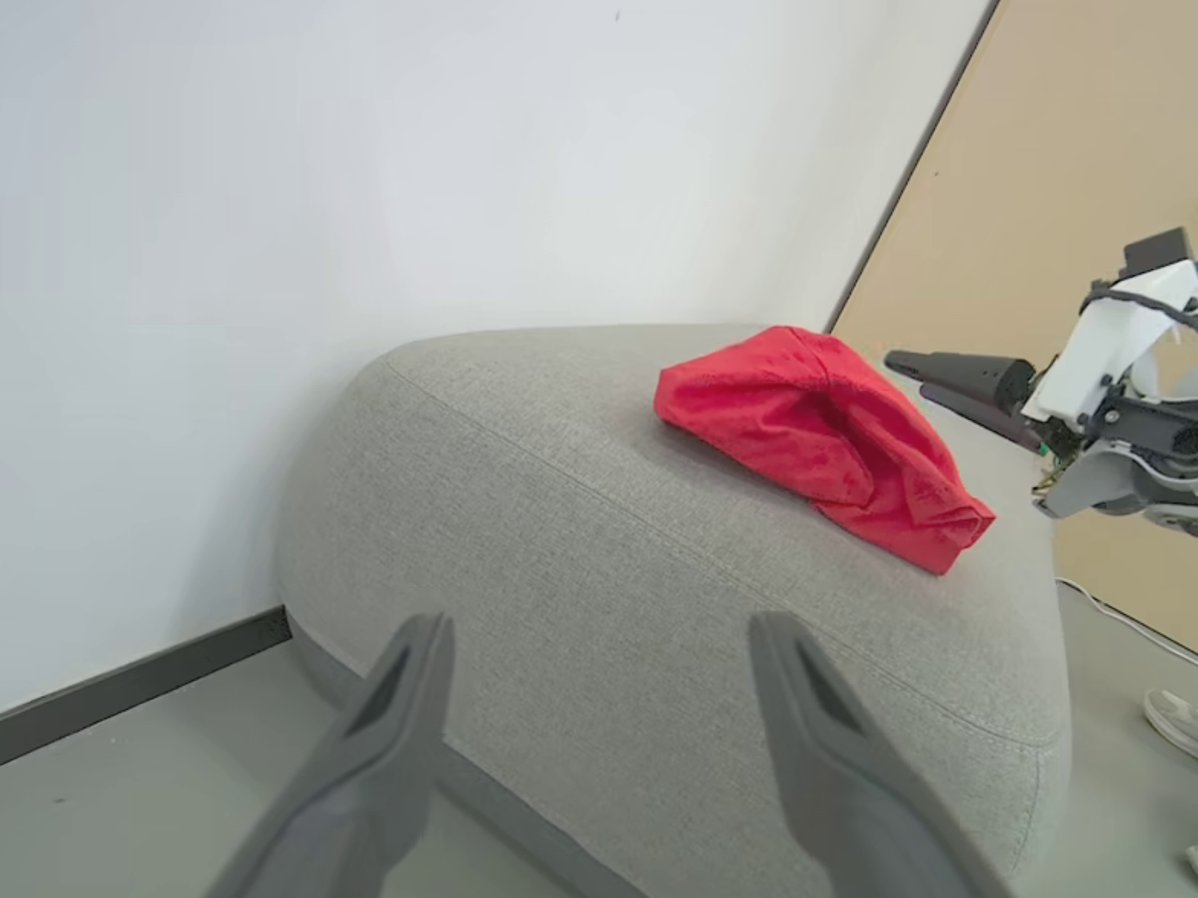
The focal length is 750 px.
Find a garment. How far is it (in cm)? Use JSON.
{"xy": [824, 437], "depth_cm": 45.2}
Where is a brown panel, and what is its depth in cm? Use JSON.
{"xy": [1168, 122], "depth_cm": 138.5}
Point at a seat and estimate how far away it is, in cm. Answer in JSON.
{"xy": [631, 579], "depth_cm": 43.8}
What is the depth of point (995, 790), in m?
0.39
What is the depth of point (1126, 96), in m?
1.41
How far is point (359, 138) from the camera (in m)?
0.48
